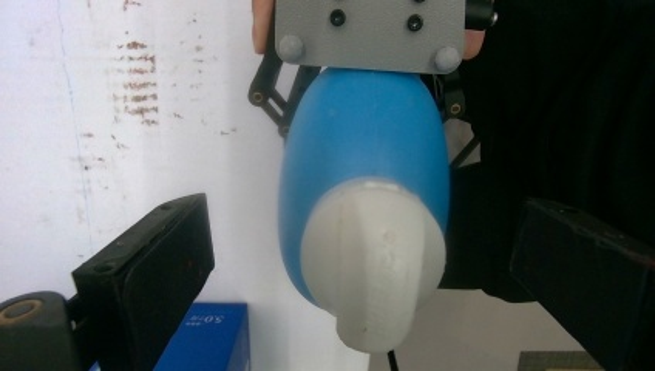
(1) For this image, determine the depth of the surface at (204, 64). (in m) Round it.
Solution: About 0.31 m.
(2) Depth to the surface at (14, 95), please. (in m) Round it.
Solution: About 0.30 m.
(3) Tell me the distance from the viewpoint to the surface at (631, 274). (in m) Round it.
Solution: About 0.06 m.
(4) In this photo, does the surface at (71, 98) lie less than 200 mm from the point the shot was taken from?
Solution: No.
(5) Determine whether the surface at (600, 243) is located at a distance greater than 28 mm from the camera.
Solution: Yes.
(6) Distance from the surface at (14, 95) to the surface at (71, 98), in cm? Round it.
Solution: About 5 cm.
